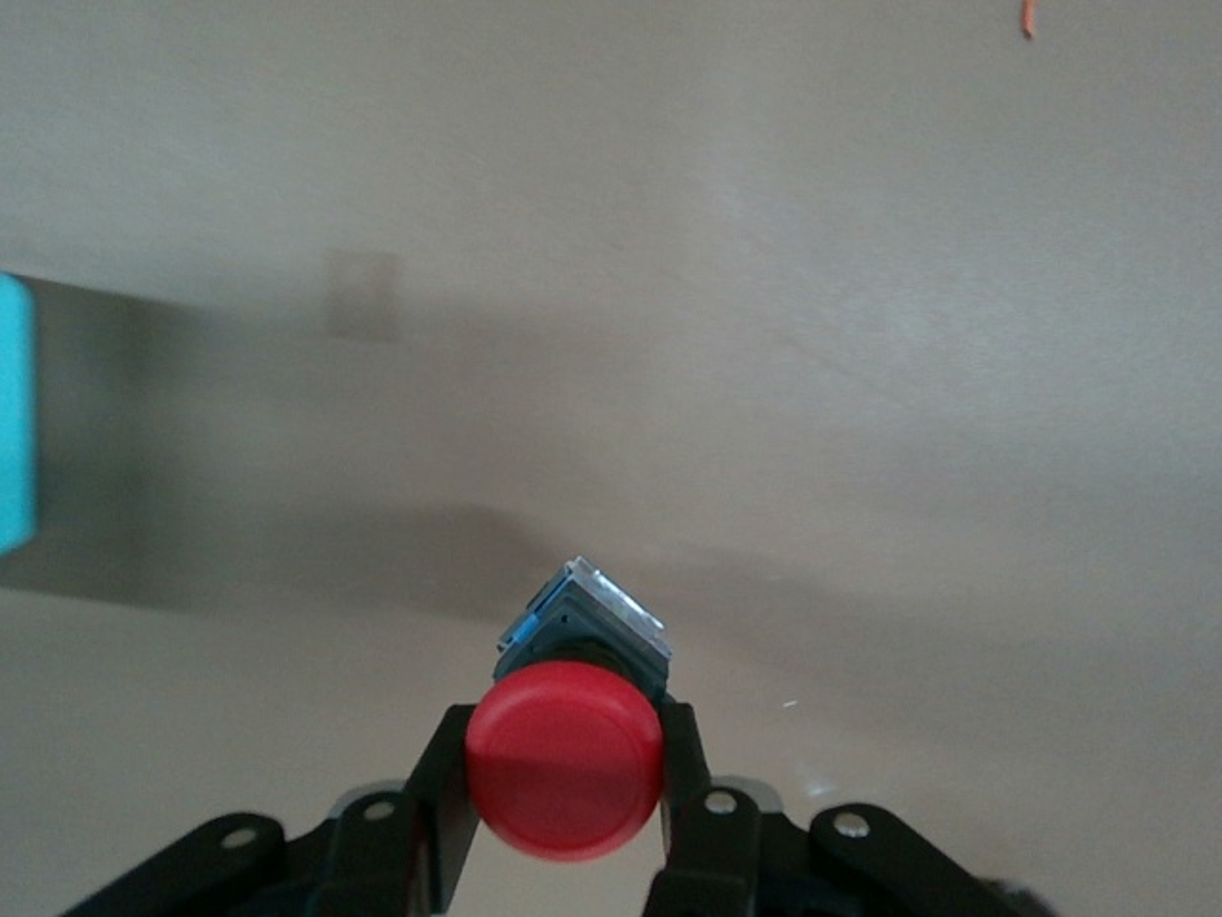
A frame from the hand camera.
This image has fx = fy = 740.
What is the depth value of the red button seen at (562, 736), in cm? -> About 13.6 cm.
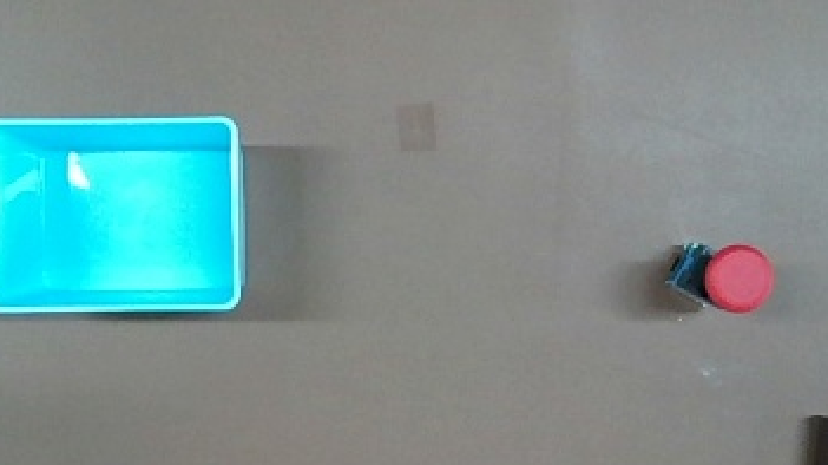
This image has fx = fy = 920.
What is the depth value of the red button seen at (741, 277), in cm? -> About 52.0 cm.
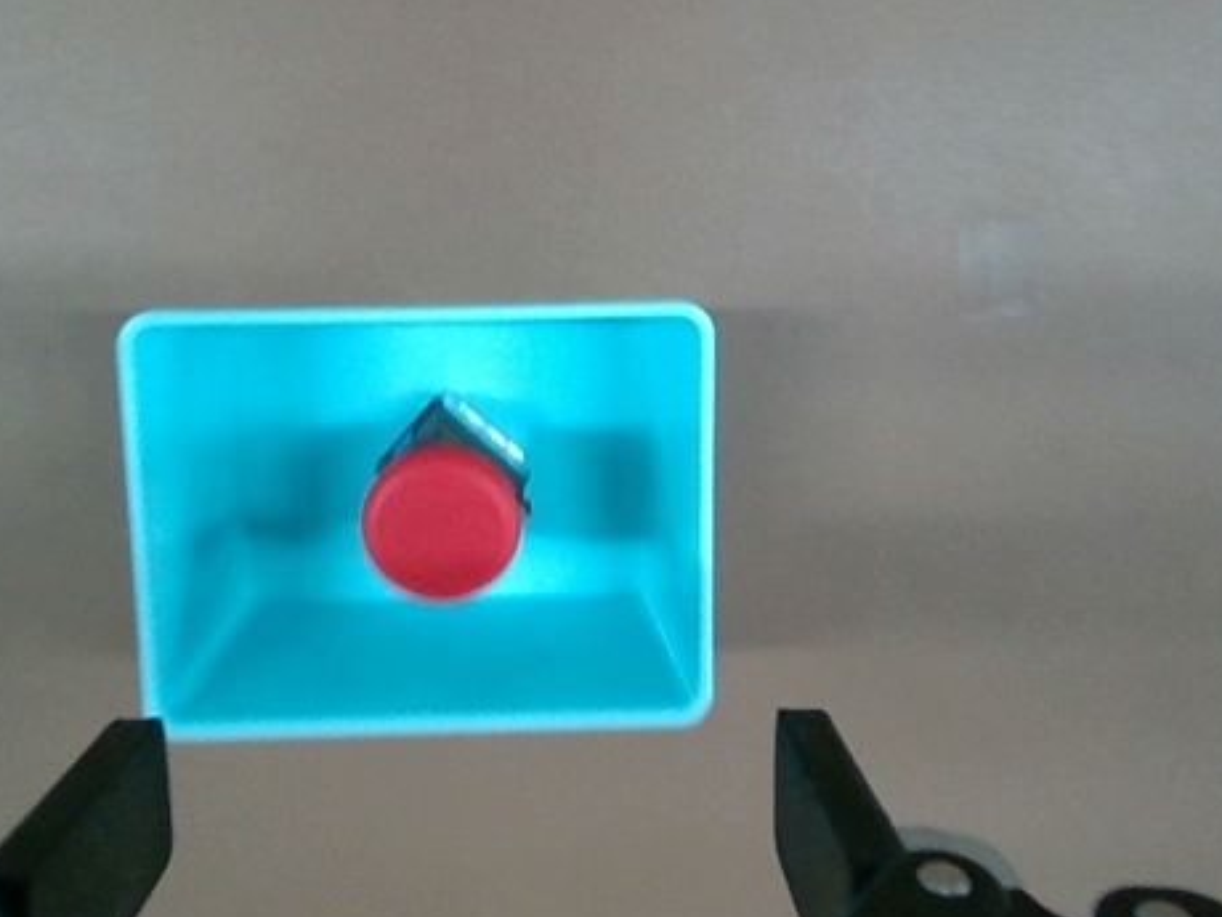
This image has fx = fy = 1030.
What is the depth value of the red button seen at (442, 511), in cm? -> About 24.4 cm.
